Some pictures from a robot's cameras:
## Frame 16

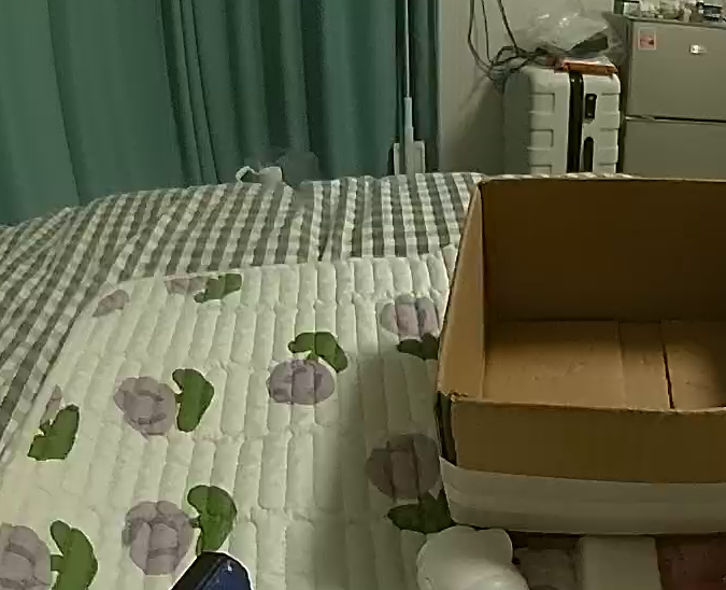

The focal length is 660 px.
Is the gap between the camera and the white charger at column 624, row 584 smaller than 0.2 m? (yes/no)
No.
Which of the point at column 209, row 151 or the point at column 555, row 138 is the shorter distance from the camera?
The point at column 555, row 138.
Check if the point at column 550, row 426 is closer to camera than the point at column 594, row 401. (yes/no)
Yes.
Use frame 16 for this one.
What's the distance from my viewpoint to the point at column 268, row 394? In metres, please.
0.408 m.
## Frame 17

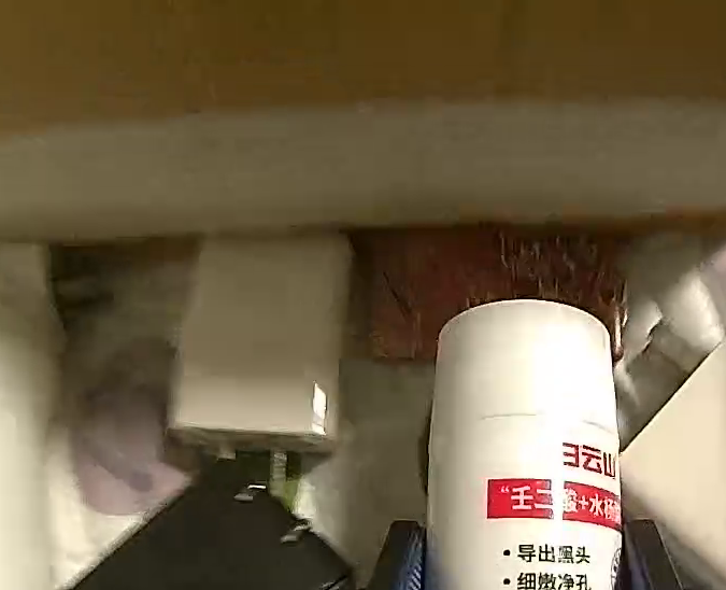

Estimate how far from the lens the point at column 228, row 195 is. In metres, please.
0.158 m.
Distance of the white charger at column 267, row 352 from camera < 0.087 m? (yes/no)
No.
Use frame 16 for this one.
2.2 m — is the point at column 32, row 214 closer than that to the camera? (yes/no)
Yes.
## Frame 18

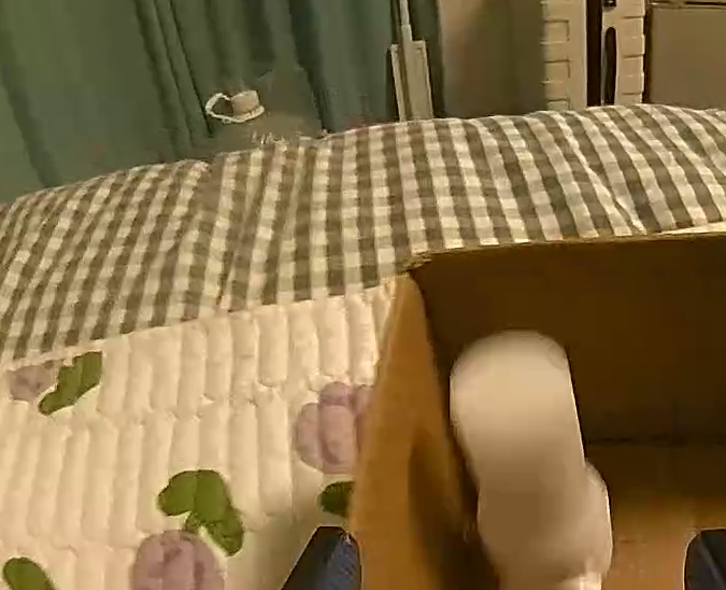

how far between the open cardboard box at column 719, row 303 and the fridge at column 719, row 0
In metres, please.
1.632 m.
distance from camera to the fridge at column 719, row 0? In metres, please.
1.398 m.
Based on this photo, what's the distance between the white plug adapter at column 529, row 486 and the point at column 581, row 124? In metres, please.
0.323 m.
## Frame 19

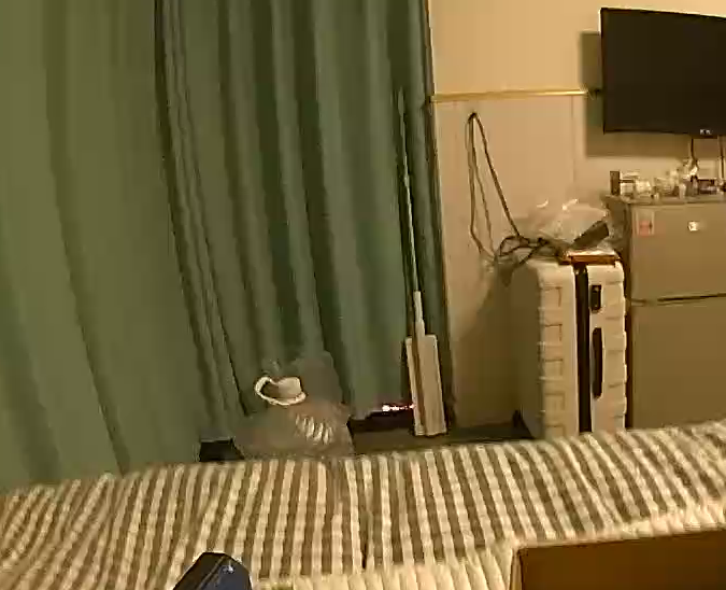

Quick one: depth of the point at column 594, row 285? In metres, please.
1.776 m.
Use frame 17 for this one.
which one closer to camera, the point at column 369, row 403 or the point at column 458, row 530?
The point at column 458, row 530.
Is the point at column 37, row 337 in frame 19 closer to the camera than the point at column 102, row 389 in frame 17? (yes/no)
No.
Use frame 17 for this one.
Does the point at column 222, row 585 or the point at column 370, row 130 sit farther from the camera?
The point at column 370, row 130.
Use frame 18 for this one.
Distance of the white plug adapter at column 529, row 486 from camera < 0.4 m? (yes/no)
Yes.
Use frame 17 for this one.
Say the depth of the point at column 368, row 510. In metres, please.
0.143 m.
